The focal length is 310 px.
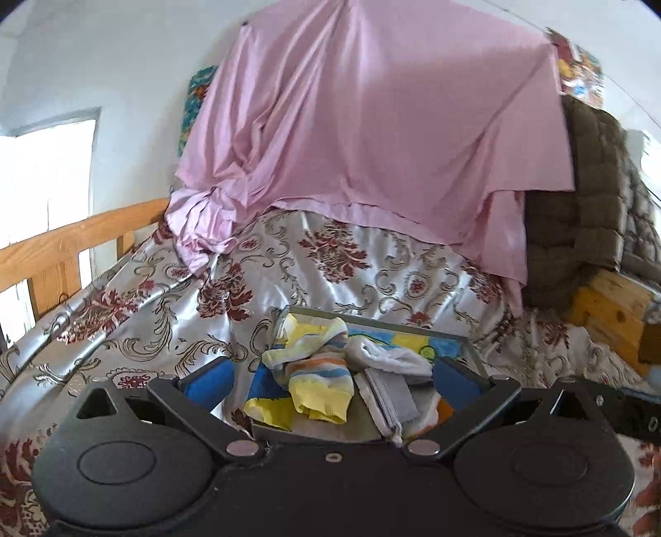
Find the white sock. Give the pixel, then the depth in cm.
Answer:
[389,355], 38.6 cm

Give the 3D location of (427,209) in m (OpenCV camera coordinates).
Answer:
(0.316, -0.256, 0.991)

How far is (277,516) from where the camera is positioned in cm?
4.1

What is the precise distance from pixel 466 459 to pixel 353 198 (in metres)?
0.810

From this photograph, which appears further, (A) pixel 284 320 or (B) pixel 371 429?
(A) pixel 284 320

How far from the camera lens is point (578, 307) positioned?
637 mm

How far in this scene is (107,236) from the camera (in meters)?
0.476

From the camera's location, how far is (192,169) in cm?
93.9

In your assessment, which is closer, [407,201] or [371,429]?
[371,429]

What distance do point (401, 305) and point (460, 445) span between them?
564mm

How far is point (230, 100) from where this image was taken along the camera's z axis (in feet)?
2.947

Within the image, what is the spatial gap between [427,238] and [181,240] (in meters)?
0.609

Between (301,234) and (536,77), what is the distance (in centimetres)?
109.9

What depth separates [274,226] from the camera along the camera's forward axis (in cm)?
73.2

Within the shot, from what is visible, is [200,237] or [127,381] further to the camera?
[200,237]

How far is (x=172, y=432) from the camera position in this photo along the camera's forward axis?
60 mm

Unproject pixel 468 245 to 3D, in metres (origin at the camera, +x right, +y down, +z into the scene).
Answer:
(0.420, -0.123, 0.898)

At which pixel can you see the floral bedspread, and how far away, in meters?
(145, 313), 0.398 meters

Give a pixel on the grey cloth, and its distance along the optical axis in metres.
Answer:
[391,397], 0.370 metres

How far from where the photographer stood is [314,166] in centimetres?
94.6
